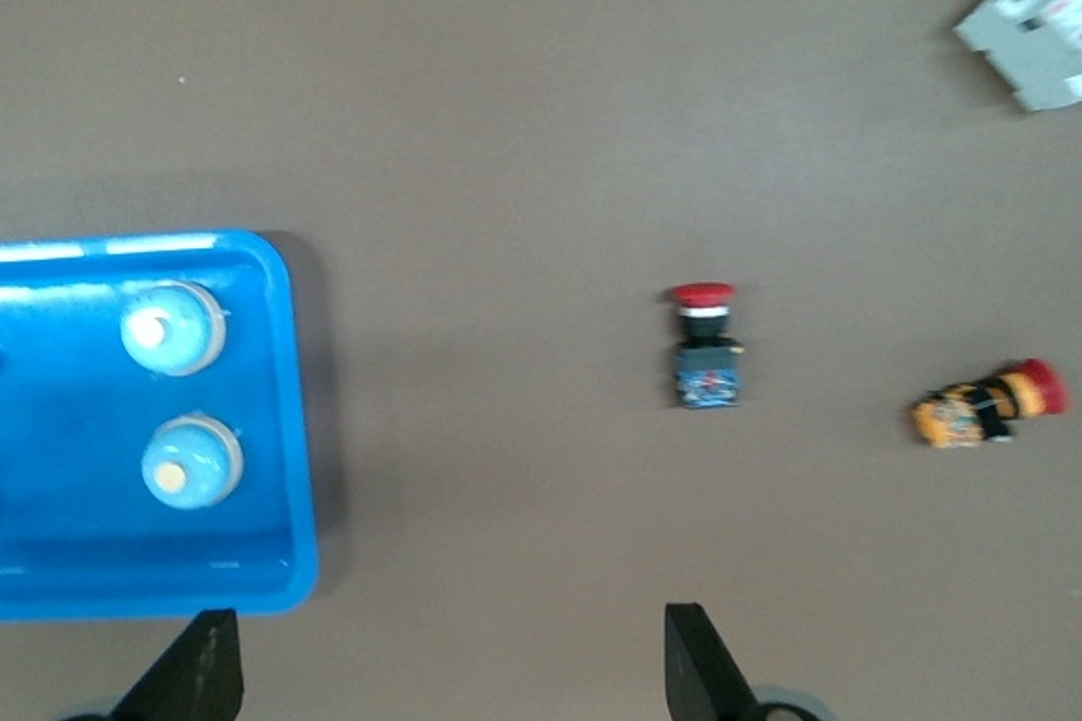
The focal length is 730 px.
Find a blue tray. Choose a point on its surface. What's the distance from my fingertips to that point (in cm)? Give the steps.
Where the fingertips would meet: at (452, 619), depth ≈ 16.4 cm
Blue tray: at (43, 432), depth ≈ 51.6 cm
Forward = object depth - fingertip depth = 51.6 - 16.4 = 35.2 cm
Right of the fingertips ≈ -31.7 cm
Down from the fingertips ≈ -0.5 cm
Total distance = √(forward² + right² + down²) = √(35.2² + (-31.7)² + (-0.5)²) = 47.4 cm
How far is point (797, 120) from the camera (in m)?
0.458
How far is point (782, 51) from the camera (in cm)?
45.3
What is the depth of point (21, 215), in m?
0.498
